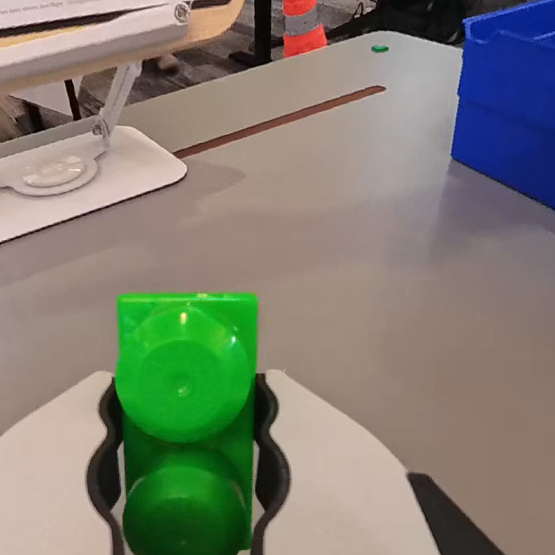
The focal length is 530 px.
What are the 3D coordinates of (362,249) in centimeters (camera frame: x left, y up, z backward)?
(-5.7, 1.3, -43.3)

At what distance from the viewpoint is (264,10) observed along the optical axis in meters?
2.996

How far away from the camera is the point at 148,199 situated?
504 millimetres

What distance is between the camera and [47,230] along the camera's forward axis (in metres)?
0.463

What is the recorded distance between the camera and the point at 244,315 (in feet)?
0.384

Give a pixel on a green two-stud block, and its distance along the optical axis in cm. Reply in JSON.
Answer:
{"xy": [186, 436], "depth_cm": 9.8}

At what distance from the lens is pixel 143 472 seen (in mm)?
111

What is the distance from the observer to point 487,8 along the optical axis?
12.769 feet

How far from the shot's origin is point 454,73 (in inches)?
29.08

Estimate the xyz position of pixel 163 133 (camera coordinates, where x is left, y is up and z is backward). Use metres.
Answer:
(0.134, 0.145, -0.625)

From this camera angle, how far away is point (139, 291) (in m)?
0.390

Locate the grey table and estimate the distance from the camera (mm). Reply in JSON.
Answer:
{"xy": [452, 399], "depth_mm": 307}
